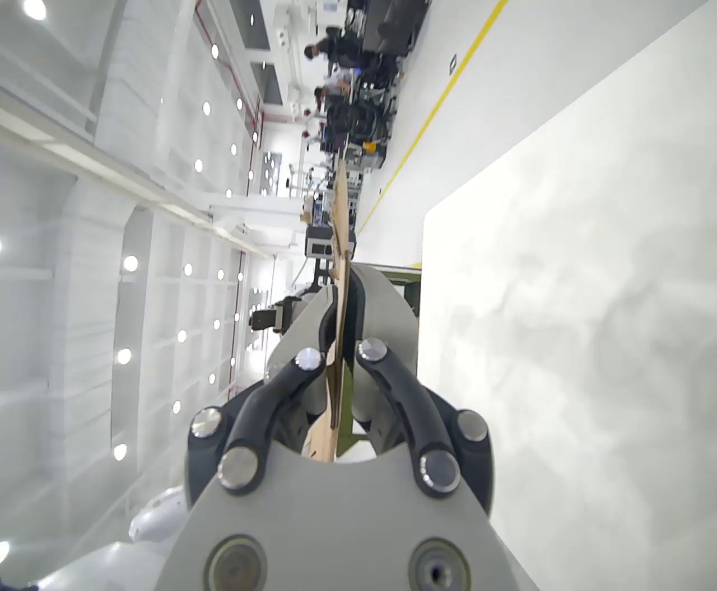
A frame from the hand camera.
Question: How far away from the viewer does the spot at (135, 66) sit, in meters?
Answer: 3.583

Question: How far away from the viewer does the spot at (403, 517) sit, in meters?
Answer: 0.049

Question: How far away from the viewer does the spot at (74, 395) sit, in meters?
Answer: 3.443

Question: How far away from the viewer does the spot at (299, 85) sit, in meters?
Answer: 5.900

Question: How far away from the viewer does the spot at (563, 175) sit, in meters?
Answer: 0.307

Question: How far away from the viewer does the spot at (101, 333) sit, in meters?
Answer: 3.860

